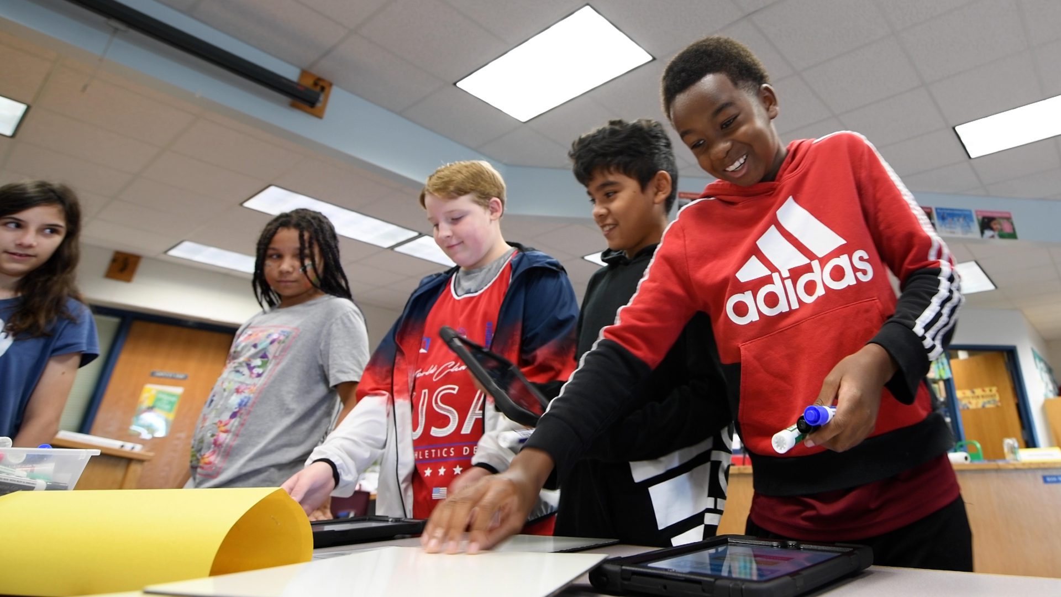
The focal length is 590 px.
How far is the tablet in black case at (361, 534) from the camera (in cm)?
68.0
